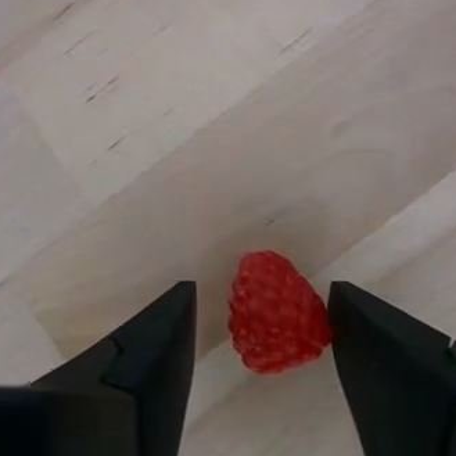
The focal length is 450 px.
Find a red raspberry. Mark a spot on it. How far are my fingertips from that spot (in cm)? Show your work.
Where the fingertips would meet: pixel (253, 303), depth ≈ 11.0 cm
Red raspberry: pixel (277, 312), depth ≈ 9.6 cm
Forward = object depth − fingertip depth = 9.6 − 11.0 = -1.4 cm
Right of the fingertips ≈ 0.4 cm
Down from the fingertips ≈ 0.0 cm
Distance = √(forward² + right² + down²) = √((-1.4)² + 0.4² + 0.0²) = 1.5 cm
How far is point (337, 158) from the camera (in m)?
0.106
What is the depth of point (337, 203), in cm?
10.6
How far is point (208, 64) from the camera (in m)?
0.108
